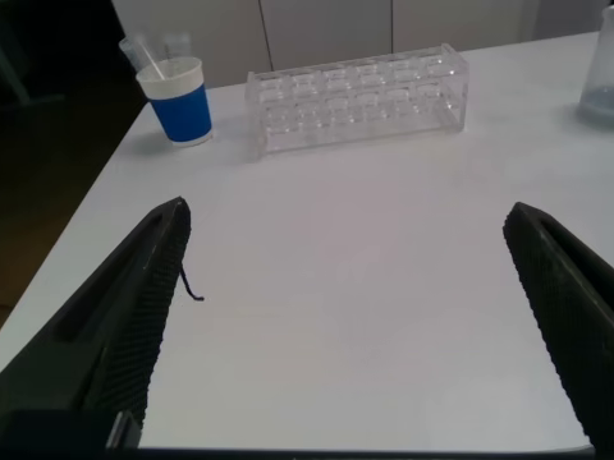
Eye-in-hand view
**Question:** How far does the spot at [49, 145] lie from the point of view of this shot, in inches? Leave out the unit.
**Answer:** 98.6

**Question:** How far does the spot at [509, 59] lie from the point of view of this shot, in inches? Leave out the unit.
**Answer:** 23.2

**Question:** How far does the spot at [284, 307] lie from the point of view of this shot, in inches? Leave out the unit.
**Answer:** 12.3

